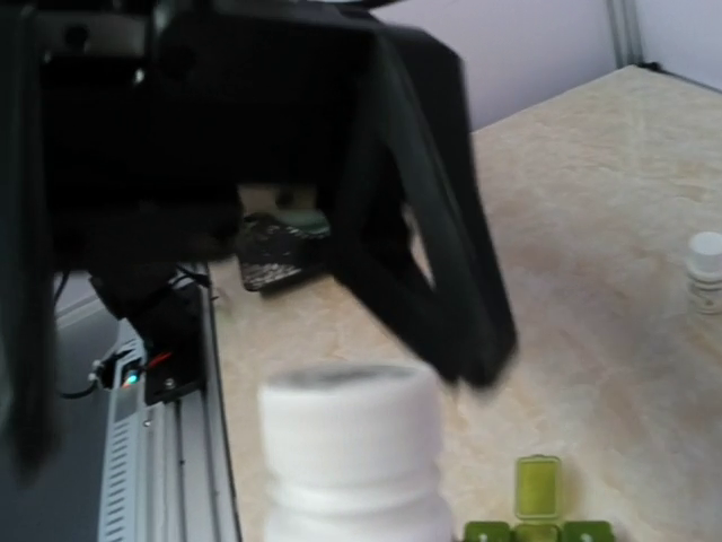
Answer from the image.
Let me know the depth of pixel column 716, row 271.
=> 15.2 inches.
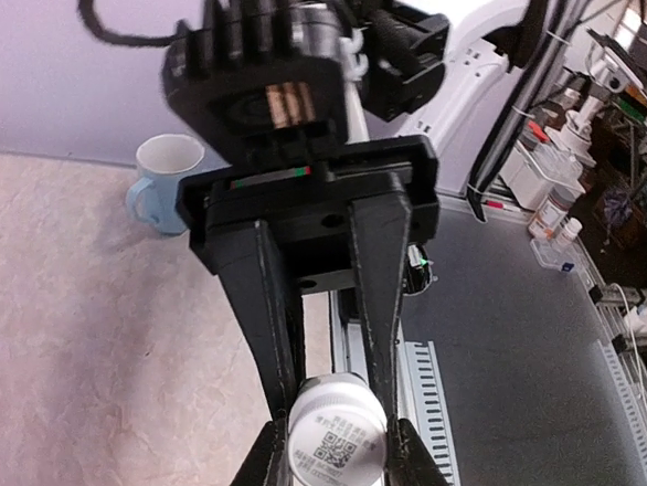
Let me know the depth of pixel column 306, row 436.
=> 3.3 inches.
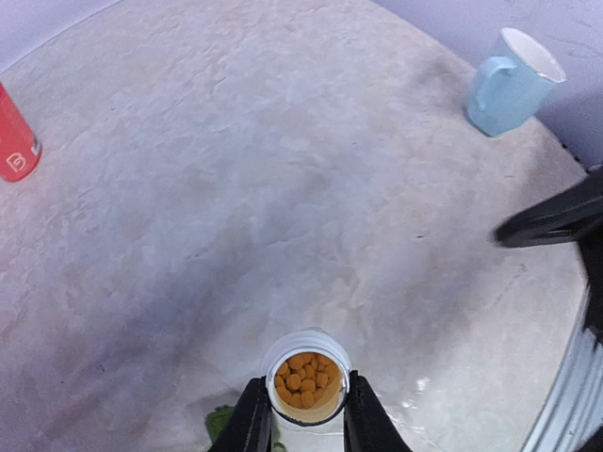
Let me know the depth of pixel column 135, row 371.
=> 7.5 inches.
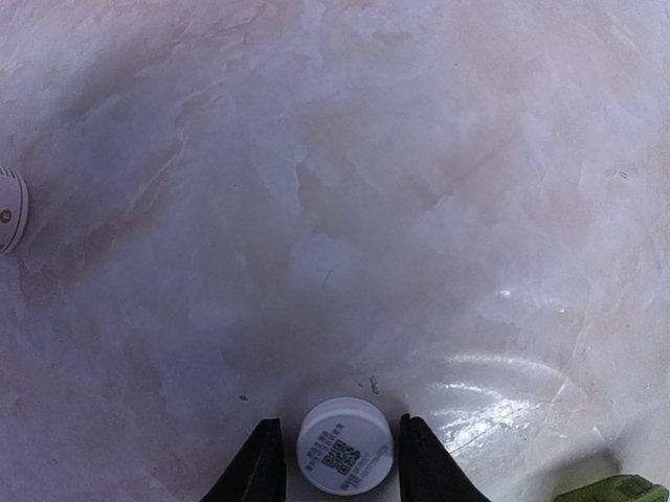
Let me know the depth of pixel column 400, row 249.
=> 3.9 inches.
